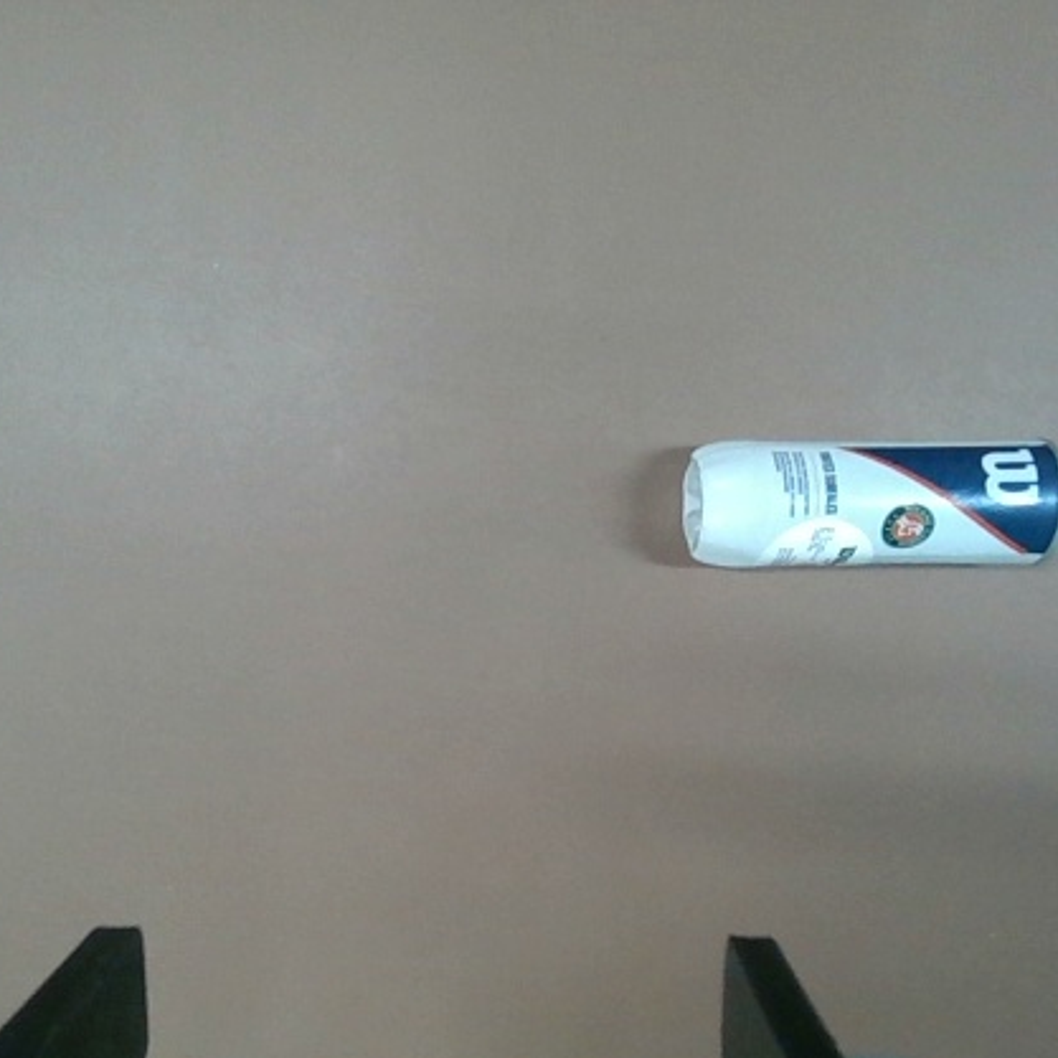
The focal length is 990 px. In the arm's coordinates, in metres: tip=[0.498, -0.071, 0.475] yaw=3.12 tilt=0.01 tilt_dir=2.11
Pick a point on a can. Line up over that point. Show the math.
Can: pixel (762, 506)
Going straight down, the gripper lands at: (480, 647)
Error right in the picture: about 0.163 m
Error up in the picture: about 0.087 m
Picture right, in the arm's axes = (cos(yaw), sin(yaw)) = (cos(3.12), sin(3.12)) = (-1.000, 0.022)
Picture up, in the arm's axes = (-sin(yaw), cos(yaw)) = (-0.022, -1.000)
Move = error right * picture right + error up * picture up = 0.163 * (-1.000, 0.022) + 0.087 * (-0.022, -1.000) = (-0.165, -0.083) m
Goal = tip + move = (0.498, -0.071) + (-0.165, -0.083) = (0.333, -0.154) m
Distance to move = sqrt((-0.165)^2 + (-0.083)^2) = 0.185 m
Already lined up (within 0.02 m)? 0.185 >= 0.02, so no
